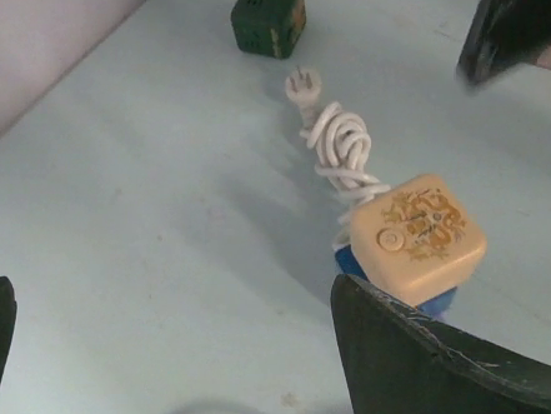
The spot at pixel (477, 41) or the spot at pixel (466, 166), which one's closer? the spot at pixel (477, 41)
What's the z-distance of the spot at pixel (504, 163) from the camera? approximately 49 cm
What distance is there between the spot at pixel (299, 267) and the spot at pixel (466, 166)? approximately 17 cm
Tell me how far into the scene the spot at pixel (299, 267) sits, measured from the camera. approximately 47 cm
What is the true 3D distance from the spot at pixel (504, 163) to the spot at pixel (218, 158)? approximately 25 cm
Compute the depth of the spot at pixel (218, 158) in camera coordinates. approximately 53 cm
How much distance separates the camera from the spot at pixel (392, 124)? approximately 52 cm
